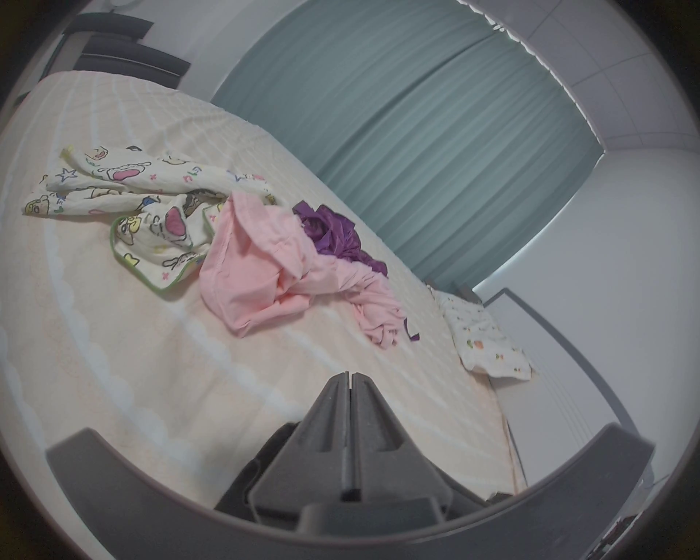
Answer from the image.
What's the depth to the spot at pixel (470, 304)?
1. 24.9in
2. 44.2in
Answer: 2
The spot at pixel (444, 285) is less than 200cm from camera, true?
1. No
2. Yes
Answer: 2
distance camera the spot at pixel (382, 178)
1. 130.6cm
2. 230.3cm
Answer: 1
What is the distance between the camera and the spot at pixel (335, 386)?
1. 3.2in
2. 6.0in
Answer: 1
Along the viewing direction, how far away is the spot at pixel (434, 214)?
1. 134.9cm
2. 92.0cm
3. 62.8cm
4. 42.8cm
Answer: 1
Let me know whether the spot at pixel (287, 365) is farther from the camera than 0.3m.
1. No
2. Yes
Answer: 1
